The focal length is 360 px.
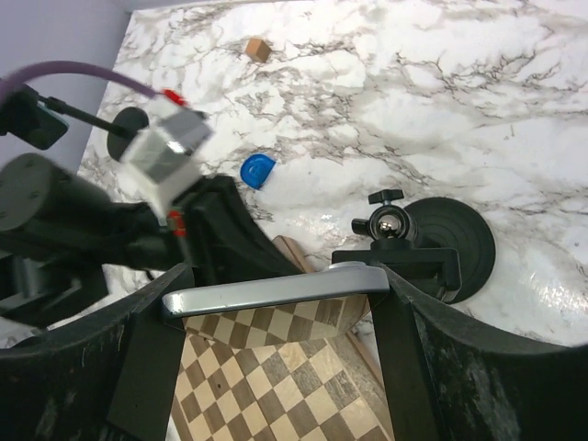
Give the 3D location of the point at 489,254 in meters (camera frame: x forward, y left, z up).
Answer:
(0.344, -0.185, -0.030)

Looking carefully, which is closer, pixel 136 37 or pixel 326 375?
pixel 326 375

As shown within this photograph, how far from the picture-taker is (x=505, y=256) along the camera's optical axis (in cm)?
34.8

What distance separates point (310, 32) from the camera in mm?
520

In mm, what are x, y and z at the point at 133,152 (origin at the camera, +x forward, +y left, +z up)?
(225, 102, 44)

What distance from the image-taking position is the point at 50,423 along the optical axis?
0.065 meters

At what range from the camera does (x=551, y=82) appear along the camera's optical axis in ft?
1.157

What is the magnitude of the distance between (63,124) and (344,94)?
429 millimetres

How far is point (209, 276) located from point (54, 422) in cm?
21.0

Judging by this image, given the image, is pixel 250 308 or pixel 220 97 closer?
pixel 250 308

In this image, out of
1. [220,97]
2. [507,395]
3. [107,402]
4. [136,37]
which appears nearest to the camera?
[507,395]

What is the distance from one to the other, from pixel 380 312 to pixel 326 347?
29.6cm

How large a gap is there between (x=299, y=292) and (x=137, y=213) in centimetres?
22.9

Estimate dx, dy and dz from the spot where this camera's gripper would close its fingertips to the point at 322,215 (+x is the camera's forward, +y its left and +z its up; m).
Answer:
(0.310, -0.040, 0.029)

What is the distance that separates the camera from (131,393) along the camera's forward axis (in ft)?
0.303

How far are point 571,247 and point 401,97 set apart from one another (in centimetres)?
23.8

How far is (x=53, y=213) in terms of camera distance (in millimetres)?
233

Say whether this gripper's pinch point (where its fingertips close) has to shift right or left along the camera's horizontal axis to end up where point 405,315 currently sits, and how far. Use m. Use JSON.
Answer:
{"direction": "right", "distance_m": 0.034}

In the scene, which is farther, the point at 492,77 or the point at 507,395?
the point at 492,77

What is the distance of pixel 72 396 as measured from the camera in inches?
2.71

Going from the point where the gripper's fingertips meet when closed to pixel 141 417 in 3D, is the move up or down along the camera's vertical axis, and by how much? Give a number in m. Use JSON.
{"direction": "down", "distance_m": 0.034}

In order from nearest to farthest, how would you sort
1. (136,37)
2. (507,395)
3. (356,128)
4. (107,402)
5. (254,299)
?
(507,395) → (107,402) → (254,299) → (356,128) → (136,37)

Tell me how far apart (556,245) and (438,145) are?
0.498ft

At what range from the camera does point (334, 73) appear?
48.7 centimetres

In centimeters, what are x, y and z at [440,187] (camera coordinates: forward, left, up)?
(39.1, -15.6, 3.8)

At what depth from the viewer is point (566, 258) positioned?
323mm

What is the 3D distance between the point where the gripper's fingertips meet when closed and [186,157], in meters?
0.129
